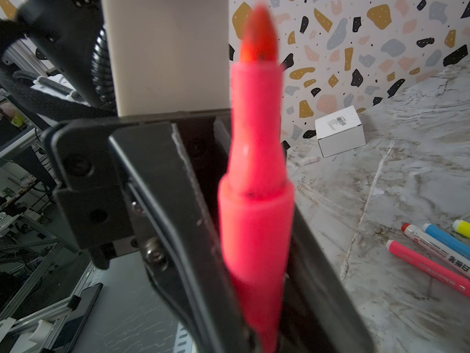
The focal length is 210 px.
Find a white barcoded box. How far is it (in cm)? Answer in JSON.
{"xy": [339, 128], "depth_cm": 45.8}
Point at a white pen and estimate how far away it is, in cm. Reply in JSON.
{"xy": [455, 260], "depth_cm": 24.1}
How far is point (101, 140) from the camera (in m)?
0.072
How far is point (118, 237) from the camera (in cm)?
9.2
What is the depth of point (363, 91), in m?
0.588
